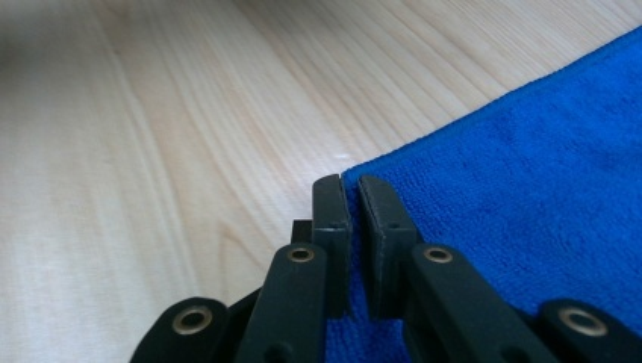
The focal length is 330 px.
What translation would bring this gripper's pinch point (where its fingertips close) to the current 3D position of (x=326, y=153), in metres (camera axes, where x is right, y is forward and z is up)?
(-0.006, 0.020, 0.018)

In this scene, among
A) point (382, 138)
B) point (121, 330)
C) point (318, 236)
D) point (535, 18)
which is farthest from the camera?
point (535, 18)

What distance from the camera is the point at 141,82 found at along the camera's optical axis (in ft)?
0.508

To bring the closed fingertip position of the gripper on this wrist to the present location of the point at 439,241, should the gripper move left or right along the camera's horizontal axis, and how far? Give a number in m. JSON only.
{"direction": "right", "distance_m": 0.025}

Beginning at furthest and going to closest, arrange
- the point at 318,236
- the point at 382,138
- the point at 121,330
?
the point at 382,138 > the point at 121,330 > the point at 318,236

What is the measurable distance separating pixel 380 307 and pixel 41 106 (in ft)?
0.567

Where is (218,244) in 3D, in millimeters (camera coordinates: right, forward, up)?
(-36, 117, -23)

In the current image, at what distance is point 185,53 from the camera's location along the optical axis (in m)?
0.163

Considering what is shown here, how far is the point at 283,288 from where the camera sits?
0.060 metres

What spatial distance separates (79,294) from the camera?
0.111 meters

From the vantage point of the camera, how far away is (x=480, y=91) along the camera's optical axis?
143mm

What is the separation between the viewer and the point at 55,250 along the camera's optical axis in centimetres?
11.9

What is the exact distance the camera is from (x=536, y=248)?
0.091 metres

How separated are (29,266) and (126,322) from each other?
0.044 metres

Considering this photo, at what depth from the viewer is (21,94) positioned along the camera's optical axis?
0.155 meters

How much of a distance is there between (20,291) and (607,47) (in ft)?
0.848

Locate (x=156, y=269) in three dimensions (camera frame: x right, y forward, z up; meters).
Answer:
(-0.057, 0.114, -0.031)

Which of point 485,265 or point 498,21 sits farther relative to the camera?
point 498,21

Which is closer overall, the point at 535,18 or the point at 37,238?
the point at 37,238

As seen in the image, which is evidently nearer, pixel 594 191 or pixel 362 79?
pixel 594 191

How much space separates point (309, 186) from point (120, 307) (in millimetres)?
76

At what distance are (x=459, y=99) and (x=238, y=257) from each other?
0.367ft

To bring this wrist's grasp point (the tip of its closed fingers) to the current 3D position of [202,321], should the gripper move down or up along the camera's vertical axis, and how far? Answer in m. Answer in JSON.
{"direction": "down", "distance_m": 0.018}

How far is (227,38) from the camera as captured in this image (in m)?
0.166

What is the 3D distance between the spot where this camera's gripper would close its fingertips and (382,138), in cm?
3.7

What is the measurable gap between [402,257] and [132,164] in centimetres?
11.5

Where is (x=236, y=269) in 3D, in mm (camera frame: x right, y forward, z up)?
(-29, 112, -30)
